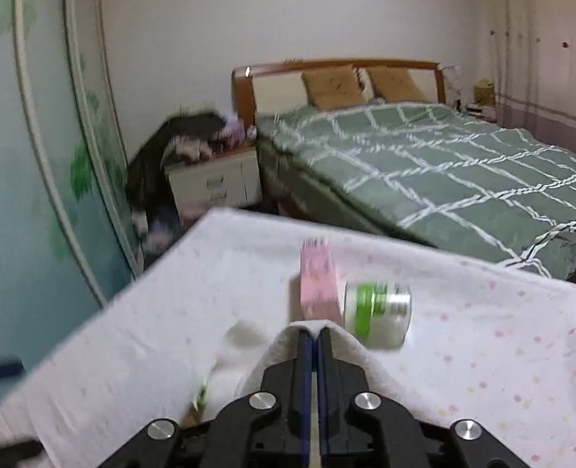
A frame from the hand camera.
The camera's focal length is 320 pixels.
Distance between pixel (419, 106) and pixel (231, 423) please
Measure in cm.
261.1 centimeters.
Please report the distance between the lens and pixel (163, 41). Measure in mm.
1868 millimeters.
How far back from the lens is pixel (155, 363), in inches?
13.2 inches.
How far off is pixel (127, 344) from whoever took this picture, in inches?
14.3 inches.
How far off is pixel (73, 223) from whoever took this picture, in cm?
102.9 centimeters.
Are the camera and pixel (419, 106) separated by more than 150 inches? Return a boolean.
False
